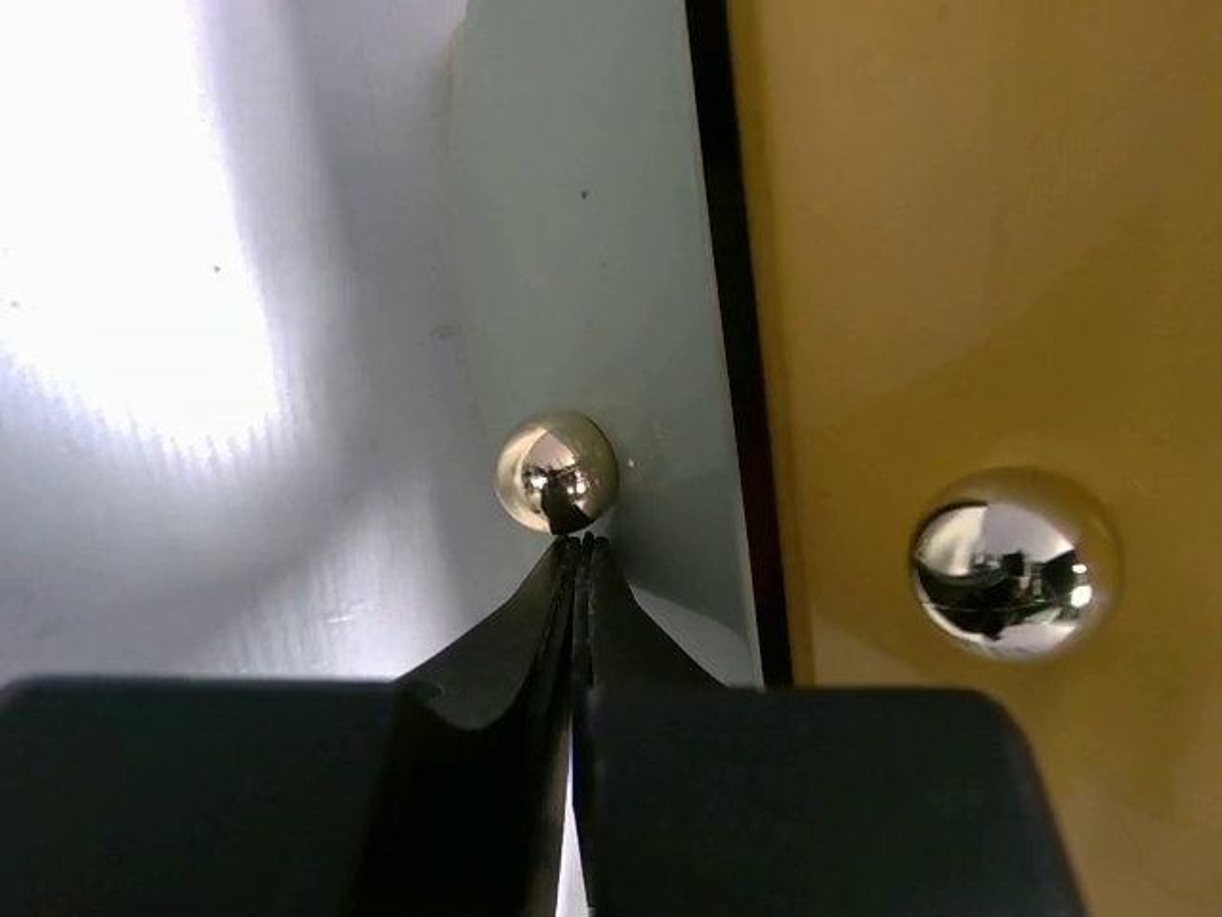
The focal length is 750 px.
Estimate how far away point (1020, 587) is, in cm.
8.2
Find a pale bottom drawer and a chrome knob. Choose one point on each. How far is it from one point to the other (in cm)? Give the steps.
Pale bottom drawer: at (573, 249), depth ~ 14.2 cm
Chrome knob: at (558, 472), depth ~ 14.2 cm
Difference across the image ~ 4.3 cm
Depth difference = 14.2 - 14.2 = 0.0 cm
Total distance = sqrt(difference across the image**2 + depth difference**2) = sqrt(4.3**2 + 0.0**2) = 4.3 cm
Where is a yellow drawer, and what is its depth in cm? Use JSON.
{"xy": [955, 249], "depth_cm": 8.4}
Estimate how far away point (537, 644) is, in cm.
9.0
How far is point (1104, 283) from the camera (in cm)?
7.5
